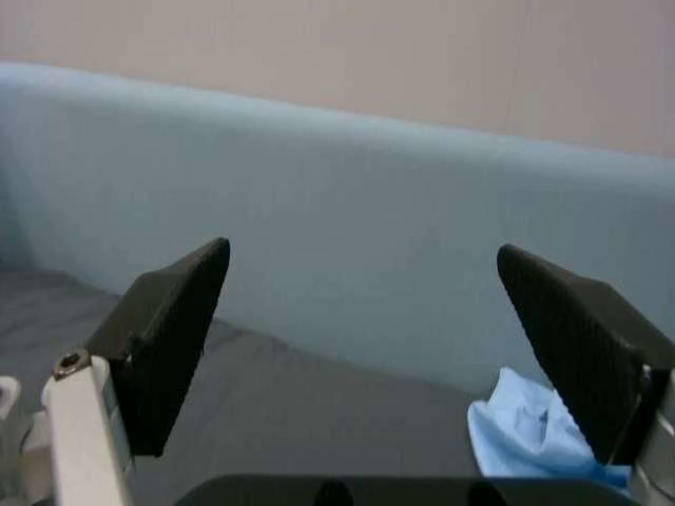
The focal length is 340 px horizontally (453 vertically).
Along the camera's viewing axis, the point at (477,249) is 62 centimetres out.
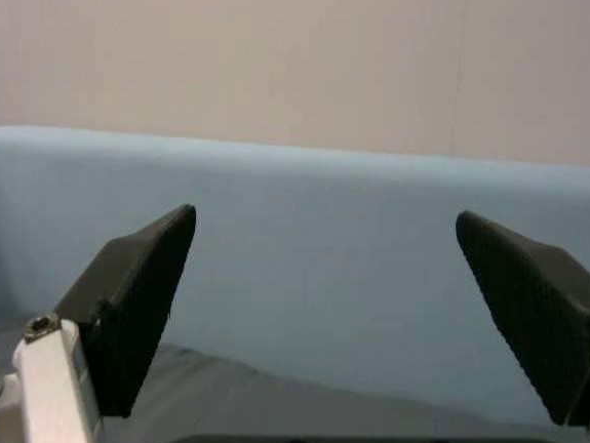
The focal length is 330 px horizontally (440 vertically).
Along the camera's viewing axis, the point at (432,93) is 66 centimetres out.
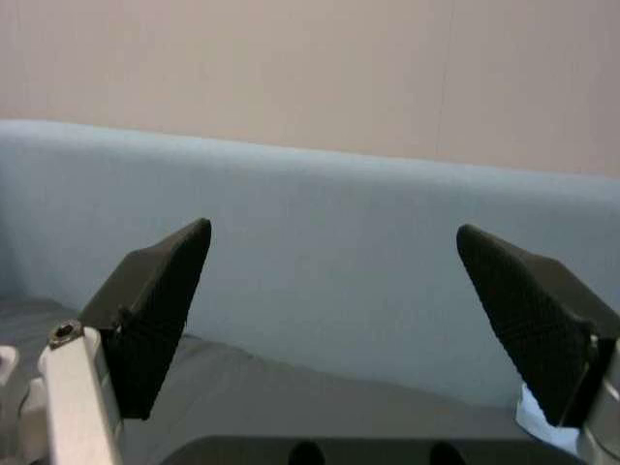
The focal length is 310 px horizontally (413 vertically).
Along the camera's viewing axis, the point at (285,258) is 71 centimetres out.
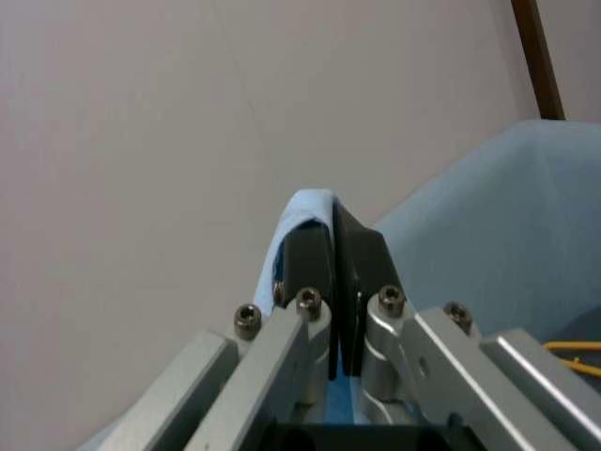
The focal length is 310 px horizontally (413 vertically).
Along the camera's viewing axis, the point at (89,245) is 58 centimetres out.
